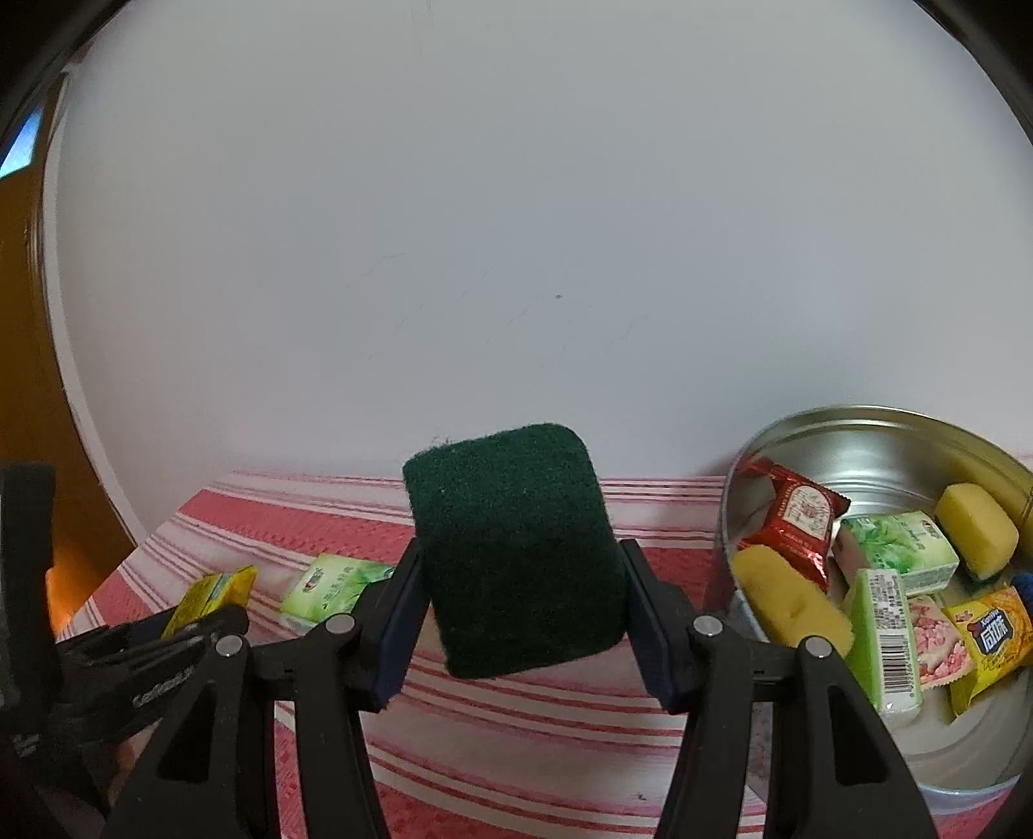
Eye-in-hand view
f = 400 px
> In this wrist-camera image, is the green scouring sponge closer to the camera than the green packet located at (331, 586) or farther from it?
closer
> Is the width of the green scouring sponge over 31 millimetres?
yes
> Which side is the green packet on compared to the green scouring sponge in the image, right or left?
left
